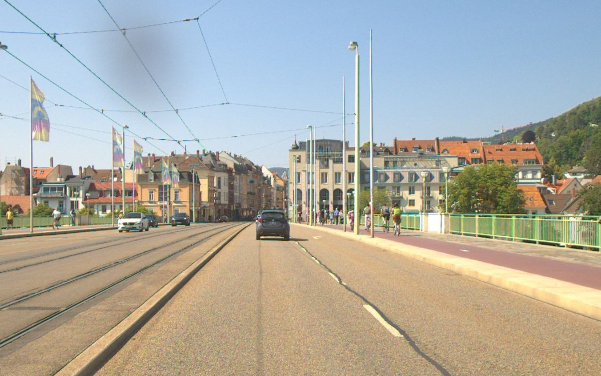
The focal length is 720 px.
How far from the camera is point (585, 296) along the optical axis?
11542 millimetres

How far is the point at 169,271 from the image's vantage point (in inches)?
627

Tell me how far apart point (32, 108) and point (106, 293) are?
128 feet

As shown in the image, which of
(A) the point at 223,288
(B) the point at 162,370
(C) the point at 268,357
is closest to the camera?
(B) the point at 162,370

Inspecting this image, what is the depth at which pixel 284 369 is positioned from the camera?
6.87 metres

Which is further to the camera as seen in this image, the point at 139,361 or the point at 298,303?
the point at 298,303

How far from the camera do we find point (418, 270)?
60.6 feet

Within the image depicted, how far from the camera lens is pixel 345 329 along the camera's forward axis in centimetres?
903

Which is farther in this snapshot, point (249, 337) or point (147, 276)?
point (147, 276)

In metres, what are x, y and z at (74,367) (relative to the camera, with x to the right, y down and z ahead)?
(-1.99, 1.50, 6.20)

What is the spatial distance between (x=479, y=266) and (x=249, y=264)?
612 centimetres

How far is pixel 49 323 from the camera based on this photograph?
28.4 feet

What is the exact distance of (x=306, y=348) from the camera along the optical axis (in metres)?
7.85

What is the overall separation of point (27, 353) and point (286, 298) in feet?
19.2

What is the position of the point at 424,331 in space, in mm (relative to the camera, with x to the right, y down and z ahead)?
(1557, 1718, 9085)

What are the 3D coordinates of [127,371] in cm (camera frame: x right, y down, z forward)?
(-157, 159, 644)

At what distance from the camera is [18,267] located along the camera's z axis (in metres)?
17.3

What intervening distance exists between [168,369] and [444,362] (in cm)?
277

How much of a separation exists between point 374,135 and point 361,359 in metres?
29.6

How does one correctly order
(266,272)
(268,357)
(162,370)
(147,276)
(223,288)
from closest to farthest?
(162,370) < (268,357) < (223,288) < (147,276) < (266,272)

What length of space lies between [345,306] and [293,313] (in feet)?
4.23

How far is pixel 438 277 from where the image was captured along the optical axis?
16556mm

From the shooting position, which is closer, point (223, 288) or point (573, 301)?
point (573, 301)
